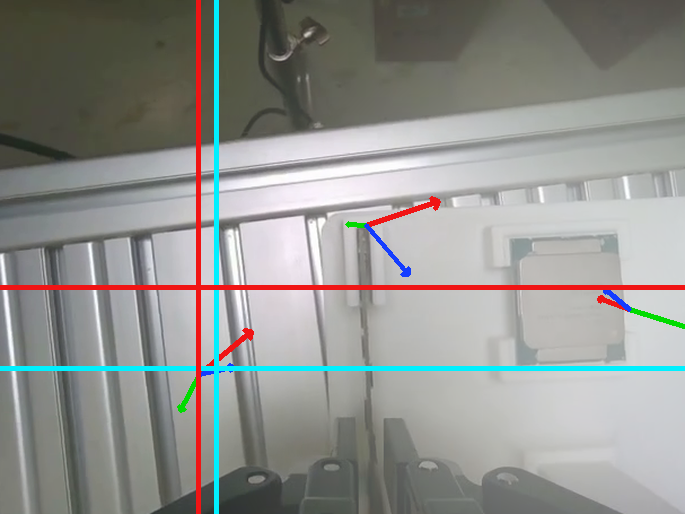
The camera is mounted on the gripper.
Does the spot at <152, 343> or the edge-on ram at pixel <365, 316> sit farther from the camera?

The spot at <152, 343>

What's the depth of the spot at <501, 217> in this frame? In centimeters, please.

19.4 centimetres

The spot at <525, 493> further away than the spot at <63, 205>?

No

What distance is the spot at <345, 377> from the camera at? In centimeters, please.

19.1 centimetres

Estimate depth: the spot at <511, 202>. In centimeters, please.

20.1 centimetres

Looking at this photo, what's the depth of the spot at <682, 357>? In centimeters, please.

19.2 centimetres

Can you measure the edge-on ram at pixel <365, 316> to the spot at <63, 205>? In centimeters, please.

14.8 centimetres

